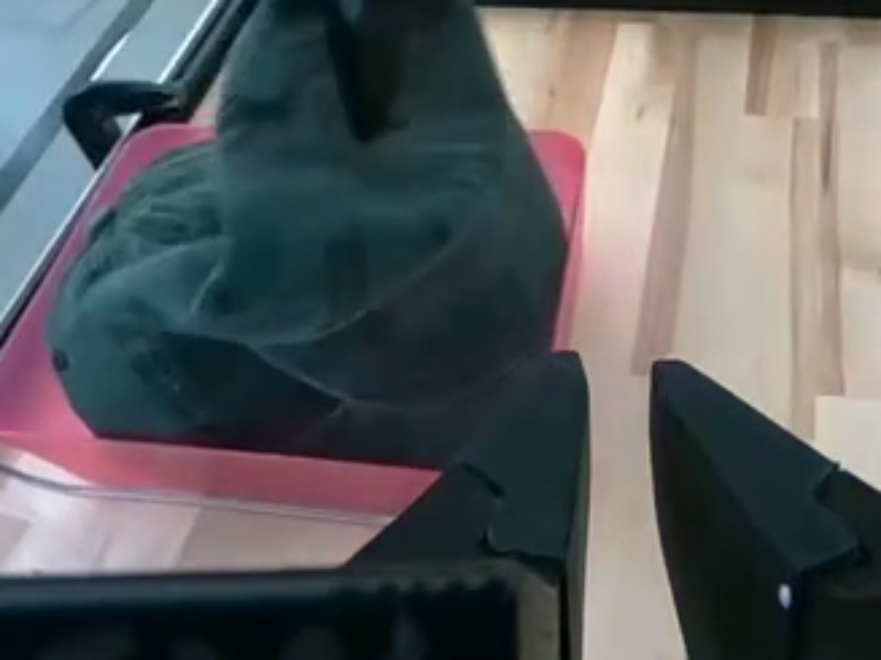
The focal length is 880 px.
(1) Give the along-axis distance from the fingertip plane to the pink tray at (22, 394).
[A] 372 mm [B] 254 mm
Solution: [B]
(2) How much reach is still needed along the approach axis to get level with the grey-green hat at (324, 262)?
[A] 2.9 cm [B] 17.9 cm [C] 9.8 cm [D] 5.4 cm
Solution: [B]
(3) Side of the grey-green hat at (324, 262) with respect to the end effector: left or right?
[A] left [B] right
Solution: [A]
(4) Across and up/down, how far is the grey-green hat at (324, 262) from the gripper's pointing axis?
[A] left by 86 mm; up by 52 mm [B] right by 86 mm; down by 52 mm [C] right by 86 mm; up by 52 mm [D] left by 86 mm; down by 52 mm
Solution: [D]
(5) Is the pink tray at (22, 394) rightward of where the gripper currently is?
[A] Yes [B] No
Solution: [B]
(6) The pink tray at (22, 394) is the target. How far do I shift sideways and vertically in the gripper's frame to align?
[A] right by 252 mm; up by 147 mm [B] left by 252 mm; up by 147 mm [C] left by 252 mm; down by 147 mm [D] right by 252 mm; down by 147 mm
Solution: [C]
